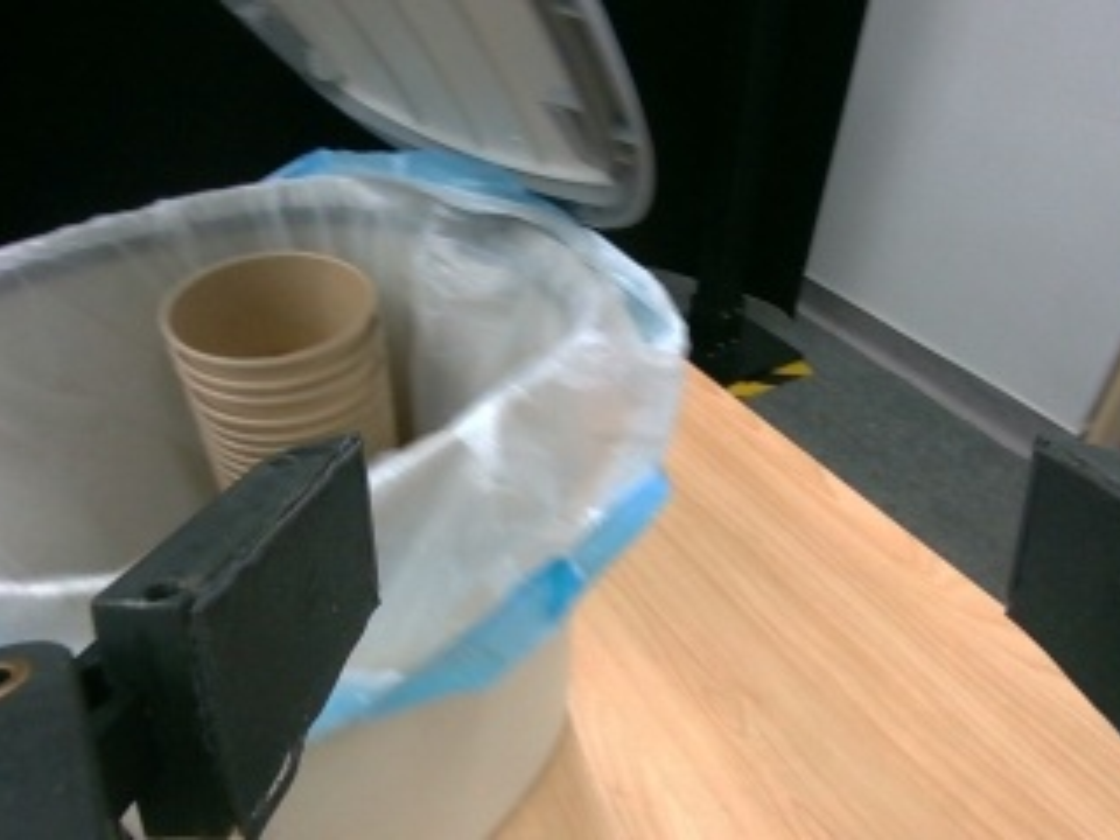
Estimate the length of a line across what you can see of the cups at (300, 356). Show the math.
Physical size ~ 7.2 cm
Edge pixels: (182, 385), (383, 337)
Apparent size = sqrt((383 - 182)**2 + (385 - 337)**2) = 207 px
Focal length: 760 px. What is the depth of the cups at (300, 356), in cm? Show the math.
Distance = focal length * physical size / apparent size = 760 * 7.2 / 207 = 26.4 cm
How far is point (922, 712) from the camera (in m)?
0.397
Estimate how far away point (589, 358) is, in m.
0.219
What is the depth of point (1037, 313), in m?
1.435
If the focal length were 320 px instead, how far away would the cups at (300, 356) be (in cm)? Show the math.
Distance = focal length * physical size / apparent size = 320 * 7.2 / 207 = 11.1 cm
